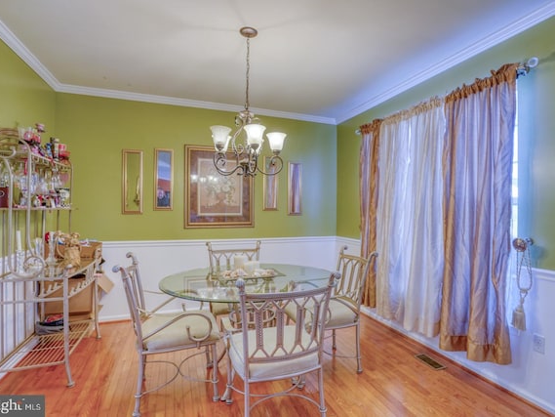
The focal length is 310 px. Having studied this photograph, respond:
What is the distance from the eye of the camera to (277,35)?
2.40 meters

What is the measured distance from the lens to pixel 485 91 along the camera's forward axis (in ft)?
7.35

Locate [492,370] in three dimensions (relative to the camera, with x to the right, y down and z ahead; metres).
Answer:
(1.61, 1.22, 2.29)

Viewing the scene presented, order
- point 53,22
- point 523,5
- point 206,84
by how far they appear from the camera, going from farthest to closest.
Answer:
point 206,84 > point 53,22 > point 523,5

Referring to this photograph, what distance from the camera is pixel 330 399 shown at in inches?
83.1

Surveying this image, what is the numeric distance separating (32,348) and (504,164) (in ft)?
13.5

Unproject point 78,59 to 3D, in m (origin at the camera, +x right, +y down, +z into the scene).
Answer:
(-1.77, -1.33, 2.86)

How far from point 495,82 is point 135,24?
262 centimetres

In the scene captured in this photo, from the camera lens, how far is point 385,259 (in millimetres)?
3238

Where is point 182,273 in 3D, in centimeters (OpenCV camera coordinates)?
(-81, 56, 273)

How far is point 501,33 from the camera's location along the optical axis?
2225mm

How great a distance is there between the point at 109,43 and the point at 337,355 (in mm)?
3210

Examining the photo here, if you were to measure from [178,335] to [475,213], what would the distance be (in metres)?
2.31

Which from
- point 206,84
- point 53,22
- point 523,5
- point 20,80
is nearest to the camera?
point 523,5

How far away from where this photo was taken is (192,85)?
11.2 ft

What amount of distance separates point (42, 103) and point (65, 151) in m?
0.56

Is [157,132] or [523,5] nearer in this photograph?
[523,5]

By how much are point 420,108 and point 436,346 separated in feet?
7.17

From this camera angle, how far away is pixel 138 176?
373cm

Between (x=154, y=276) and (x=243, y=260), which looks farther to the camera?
(x=154, y=276)

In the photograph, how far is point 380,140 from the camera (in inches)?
135

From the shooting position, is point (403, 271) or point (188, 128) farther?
point (188, 128)

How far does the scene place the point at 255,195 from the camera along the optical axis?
165 inches
